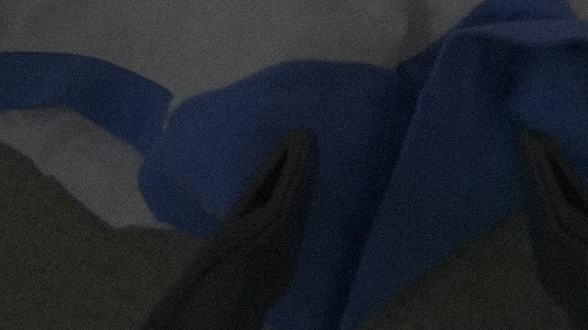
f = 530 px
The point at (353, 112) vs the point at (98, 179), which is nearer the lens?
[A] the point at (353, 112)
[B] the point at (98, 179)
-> A
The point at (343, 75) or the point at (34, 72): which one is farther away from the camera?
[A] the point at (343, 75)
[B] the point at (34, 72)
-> B
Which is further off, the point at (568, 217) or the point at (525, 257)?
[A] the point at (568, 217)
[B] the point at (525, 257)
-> B
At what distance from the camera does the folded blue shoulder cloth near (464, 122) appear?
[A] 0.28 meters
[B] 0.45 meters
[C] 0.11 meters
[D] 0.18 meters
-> C
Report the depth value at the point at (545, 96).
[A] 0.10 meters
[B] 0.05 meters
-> A
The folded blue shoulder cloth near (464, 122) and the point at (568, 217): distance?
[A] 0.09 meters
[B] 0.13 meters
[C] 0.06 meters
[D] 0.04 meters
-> D
